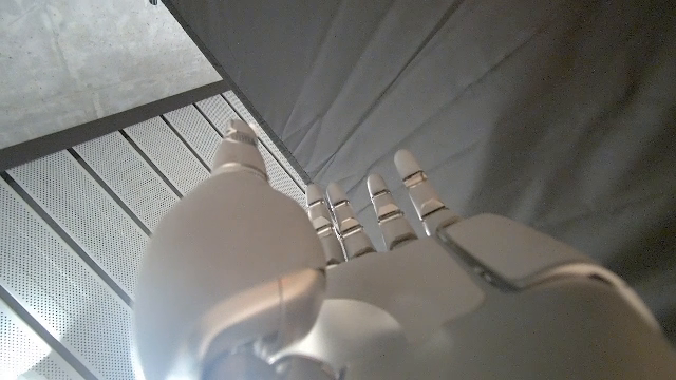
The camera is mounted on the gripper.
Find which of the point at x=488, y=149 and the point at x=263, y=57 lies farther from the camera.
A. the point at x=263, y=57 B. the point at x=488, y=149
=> A
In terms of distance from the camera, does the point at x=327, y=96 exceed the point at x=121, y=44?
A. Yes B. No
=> B
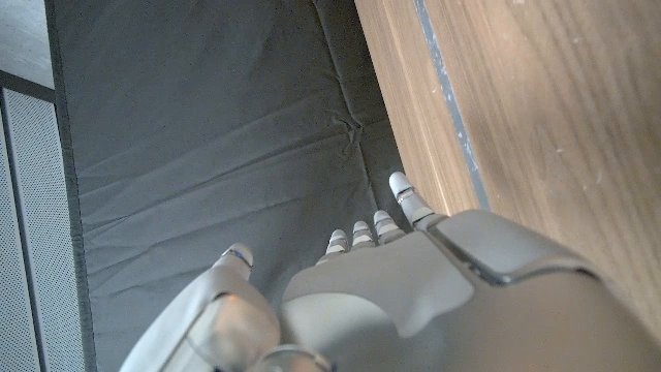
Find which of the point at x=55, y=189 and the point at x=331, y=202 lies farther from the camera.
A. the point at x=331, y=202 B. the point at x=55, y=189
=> B
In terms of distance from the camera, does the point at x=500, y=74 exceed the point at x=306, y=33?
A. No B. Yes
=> A
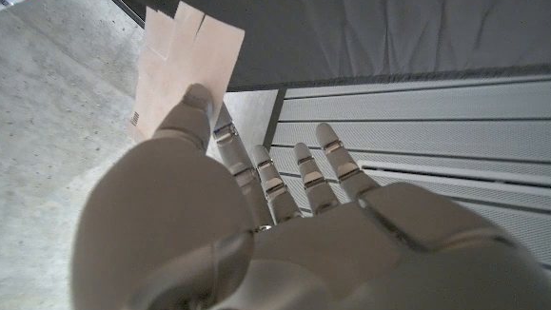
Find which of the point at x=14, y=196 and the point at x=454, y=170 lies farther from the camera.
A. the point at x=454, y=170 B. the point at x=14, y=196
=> A
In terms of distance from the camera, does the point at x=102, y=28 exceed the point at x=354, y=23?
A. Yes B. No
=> A
